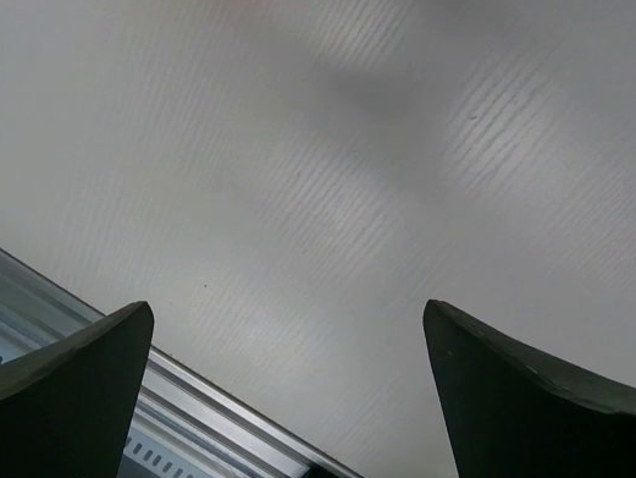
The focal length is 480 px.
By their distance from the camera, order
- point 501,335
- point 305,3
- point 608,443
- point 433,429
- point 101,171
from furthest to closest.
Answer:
point 433,429 > point 101,171 > point 305,3 > point 501,335 > point 608,443

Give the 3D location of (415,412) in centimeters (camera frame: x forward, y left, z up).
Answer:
(33.5, -6.9, -12.2)

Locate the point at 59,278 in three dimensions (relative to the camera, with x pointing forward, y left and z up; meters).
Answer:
(0.343, 0.194, -0.029)

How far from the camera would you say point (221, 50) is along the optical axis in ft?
0.847

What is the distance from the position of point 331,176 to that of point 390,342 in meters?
0.118

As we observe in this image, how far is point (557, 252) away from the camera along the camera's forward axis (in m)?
0.272

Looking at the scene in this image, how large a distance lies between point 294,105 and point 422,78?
0.225 feet

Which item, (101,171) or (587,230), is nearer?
(587,230)

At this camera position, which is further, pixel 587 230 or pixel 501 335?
pixel 587 230

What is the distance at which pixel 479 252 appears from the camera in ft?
0.917

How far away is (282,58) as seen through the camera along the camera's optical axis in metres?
0.254

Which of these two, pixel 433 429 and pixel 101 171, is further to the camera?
pixel 433 429

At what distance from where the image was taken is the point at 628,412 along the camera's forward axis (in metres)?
0.067

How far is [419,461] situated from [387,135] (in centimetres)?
24.4

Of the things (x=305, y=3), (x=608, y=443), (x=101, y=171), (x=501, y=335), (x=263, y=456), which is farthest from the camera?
(x=263, y=456)

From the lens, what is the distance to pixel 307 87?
25.8cm

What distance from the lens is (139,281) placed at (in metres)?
0.331

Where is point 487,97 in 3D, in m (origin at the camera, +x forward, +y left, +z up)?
(0.246, -0.085, 0.071)

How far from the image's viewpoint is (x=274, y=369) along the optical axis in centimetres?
34.2

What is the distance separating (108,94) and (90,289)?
14.5cm

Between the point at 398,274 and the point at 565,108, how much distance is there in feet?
0.406

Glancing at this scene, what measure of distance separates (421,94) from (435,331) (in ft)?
0.488

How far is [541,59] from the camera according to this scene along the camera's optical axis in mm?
235
